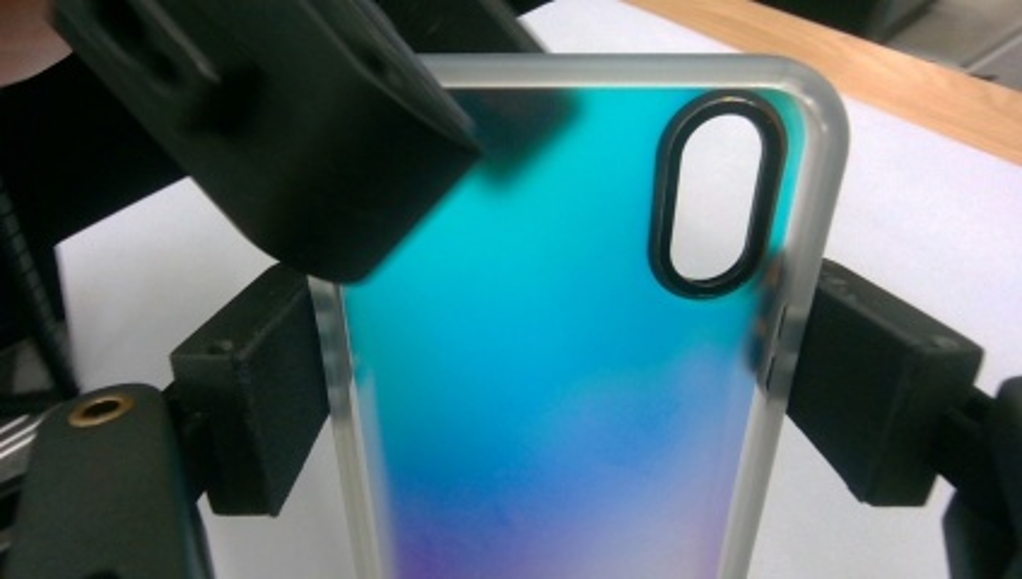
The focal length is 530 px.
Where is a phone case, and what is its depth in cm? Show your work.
Position in the image: (615, 392)
Endpoints: (348, 317), (803, 317)
Span in pixels = 803 - 348 = 455 px
Physical span ≈ 6.8 cm
Depth = focal length · physical span / span in pixels = 530 · 6.8 / 455 = 7.9 cm
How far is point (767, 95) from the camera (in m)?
0.068
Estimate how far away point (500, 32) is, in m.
0.095
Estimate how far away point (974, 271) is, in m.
0.255
